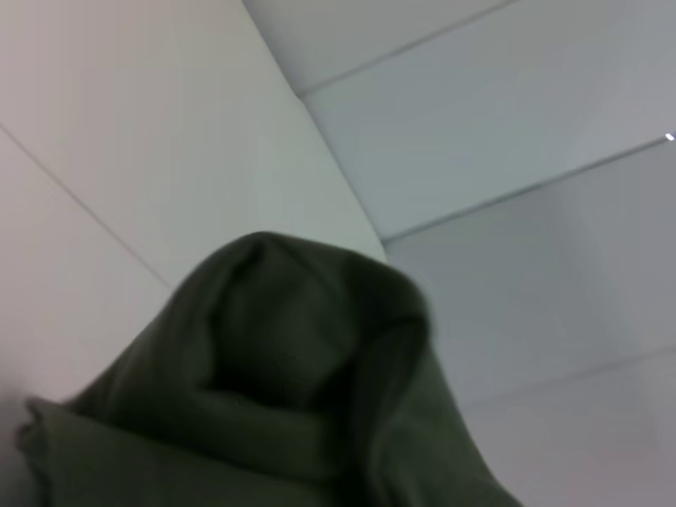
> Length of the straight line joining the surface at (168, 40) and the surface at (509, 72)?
Approximately 63.1 centimetres.
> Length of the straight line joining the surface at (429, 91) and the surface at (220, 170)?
Approximately 56.2 centimetres.
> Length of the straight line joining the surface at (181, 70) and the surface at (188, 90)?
Approximately 1.9 centimetres.
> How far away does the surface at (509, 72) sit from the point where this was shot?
Approximately 102.9 centimetres.
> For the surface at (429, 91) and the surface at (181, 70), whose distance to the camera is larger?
The surface at (429, 91).
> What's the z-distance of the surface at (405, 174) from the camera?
Approximately 117.4 centimetres.
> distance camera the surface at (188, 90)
Approximately 58.1 centimetres.
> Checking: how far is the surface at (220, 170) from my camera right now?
Approximately 58.6 centimetres.
